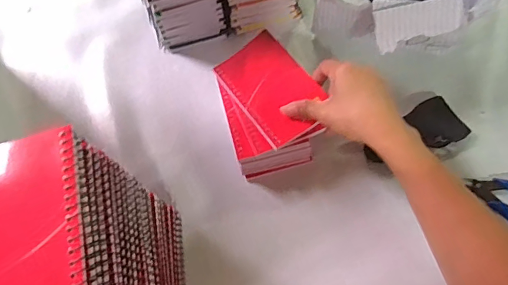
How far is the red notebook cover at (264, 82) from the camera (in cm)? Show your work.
Endpoints: (241, 48), (309, 133)
Real span ≈ 12.0 cm
Span in pixels = √((309 - 241)² + (133 - 48)²) = 109 px
Focal length ≈ 420 px
Depth = focal length × real span / span in pixels = 420 × 12.0 / 109 = 46.2 cm
